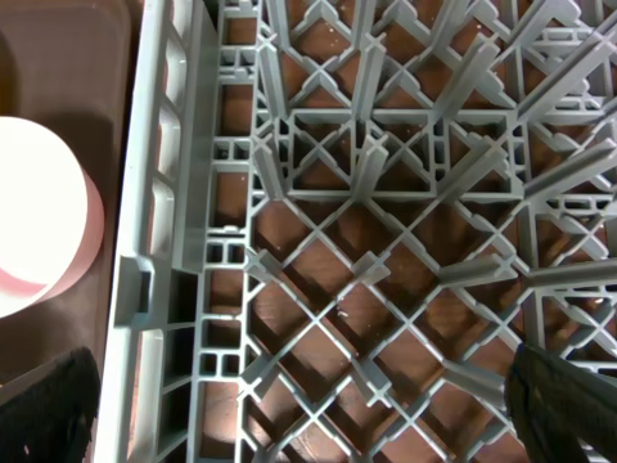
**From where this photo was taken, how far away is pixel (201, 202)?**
9.8 inches

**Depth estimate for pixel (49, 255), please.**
10.7 inches

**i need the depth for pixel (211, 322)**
10.2 inches

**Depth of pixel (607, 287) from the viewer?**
10.0 inches

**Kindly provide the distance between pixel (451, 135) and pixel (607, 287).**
5.1 inches

